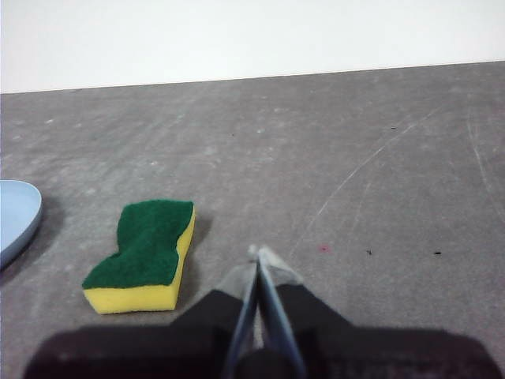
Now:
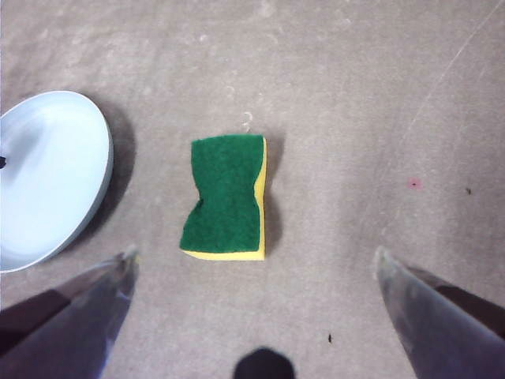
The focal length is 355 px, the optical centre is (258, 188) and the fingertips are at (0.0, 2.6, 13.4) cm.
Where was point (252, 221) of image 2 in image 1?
[170, 261]
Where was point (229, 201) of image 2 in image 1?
[150, 244]
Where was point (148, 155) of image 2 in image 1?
[72, 233]
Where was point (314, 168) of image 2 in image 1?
[237, 239]
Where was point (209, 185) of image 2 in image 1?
[132, 236]
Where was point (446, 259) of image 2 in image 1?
[357, 302]
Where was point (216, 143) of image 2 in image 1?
[149, 204]
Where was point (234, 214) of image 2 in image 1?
[153, 254]
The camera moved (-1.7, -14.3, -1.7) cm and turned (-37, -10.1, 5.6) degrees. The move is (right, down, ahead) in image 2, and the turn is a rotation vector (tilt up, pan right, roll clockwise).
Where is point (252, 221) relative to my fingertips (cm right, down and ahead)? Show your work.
In image 1: (170, 261)
Lens distortion: small
Corrected for the turn = (170, 261) rotated by (37, 10.1, -5.6) degrees = (228, 27)
Shift in y = 27 - 221 = -194 px
Pixels from centre = 27 - 188 = -161 px
Depth = (focal length * move down - pixels from centre * move ahead) / shift = (355 * (-14.3) - (-161) * (-1.7)) / (-194) = (-5076.5 - 273.7) / (-194) = -5350.2 / (-194) = 27.6 cm
Right of the camera = (x - centre x) * depth / focal length = (252 - 258) * 27.6 / 355 = -0.5 cm
Down from the camera = (y - centre y) * depth / focal length = (221 - 188) * 27.6 / 355 = 2.6 cm
From the fingertips = (right, down, depth) - fingertips = (-0.5, 2.6, 27.6) - (0.0, 2.6, 13.4) = (-0.5, 0.0, 14.2) cm
If I closed now, would that point be between the fingertips? no
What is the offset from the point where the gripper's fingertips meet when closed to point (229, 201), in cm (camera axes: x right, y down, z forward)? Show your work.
In image 1: (150, 244)
Lens distortion: small
Corrected for the turn = (150, 244) rotated by (37, 10.1, -5.6) degrees = (204, 10)
Shift in y = 10 - 201 = -191 px
Pixels from centre = 10 - 188 = -178 px
Depth = (focal length * move down - pixels from centre * move ahead) / shift = (355 * (-14.3) - (-178) * (-1.7)) / (-191) = (-5076.5 - 302.6) / (-191) = -5379.1 / (-191) = 28.2 cm
Right of the camera = (x - centre x) * depth / focal length = (229 - 258) * 28.2 / 355 = -2.3 cm
Down from the camera = (y - centre y) * depth / focal length = (201 - 188) * 28.2 / 355 = 1.0 cm
From the fingertips = (right, down, depth) - fingertips = (-2.3, 1.0, 28.2) - (0.0, 2.6, 13.4) = (-2.3, -1.6, 14.8) cm
If I closed now, would that point be between the fingertips? no
